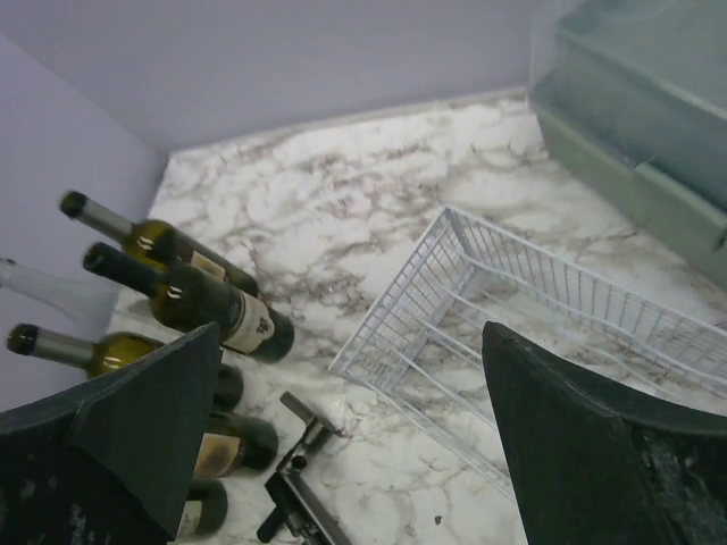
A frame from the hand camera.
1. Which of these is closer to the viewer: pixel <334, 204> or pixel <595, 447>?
pixel <595, 447>
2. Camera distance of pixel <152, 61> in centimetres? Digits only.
73.1
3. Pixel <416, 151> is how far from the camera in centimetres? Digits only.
67.8
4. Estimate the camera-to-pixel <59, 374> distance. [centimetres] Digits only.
77.8
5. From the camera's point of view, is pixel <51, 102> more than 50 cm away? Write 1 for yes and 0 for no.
1
